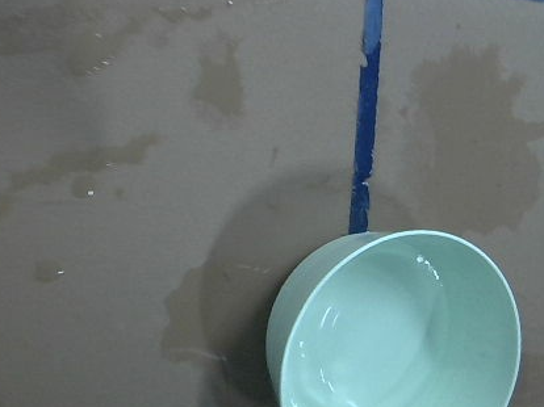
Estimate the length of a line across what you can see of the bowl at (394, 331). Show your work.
True span ≈ 11.8 cm
Edges: (267, 342), (519, 342)
Apparent span = 519 - 267 = 252 px
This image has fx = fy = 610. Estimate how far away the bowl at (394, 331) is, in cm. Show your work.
Depth = focal length · true span / apparent span = 610 · 11.8 / 252 = 28.6 cm
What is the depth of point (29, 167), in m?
0.250
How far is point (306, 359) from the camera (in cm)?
28.8
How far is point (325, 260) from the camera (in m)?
0.261
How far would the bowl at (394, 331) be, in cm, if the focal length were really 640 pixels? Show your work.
Depth = focal length · true span / apparent span = 640 · 11.8 / 252 = 30.0 cm
